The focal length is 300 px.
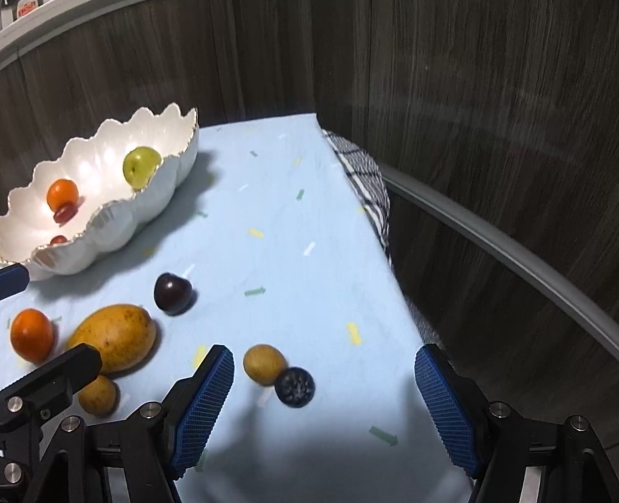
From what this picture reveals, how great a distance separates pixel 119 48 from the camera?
1.286ft

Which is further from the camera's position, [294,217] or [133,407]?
[294,217]

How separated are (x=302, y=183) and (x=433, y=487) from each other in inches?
10.42

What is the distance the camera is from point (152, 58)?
0.451m

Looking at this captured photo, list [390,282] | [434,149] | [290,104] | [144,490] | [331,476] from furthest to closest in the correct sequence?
[290,104] → [434,149] → [390,282] → [331,476] → [144,490]

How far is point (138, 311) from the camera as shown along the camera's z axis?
0.168 metres

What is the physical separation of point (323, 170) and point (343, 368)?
0.660 ft

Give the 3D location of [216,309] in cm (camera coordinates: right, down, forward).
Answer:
(-6.3, 3.9, 19.5)

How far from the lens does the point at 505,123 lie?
0.760ft

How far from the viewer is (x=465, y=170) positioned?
300 mm

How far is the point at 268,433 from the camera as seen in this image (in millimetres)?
136

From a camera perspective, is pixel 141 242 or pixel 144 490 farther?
pixel 141 242

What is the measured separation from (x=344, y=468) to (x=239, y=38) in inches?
27.89

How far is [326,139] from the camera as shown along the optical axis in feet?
1.139

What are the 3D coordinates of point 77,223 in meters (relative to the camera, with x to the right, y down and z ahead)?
(-0.274, -0.036, 0.279)

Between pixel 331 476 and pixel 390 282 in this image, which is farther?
pixel 390 282

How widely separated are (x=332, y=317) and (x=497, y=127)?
0.244 meters

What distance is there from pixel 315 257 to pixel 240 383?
10.3cm

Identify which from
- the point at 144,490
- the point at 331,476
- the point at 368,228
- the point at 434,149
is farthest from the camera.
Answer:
the point at 434,149

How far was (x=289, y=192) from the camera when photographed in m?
0.281

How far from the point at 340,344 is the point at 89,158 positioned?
1.385 feet

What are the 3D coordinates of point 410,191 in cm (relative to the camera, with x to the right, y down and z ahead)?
(13.5, -8.3, 39.0)

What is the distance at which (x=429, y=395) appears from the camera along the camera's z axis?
0.311 feet
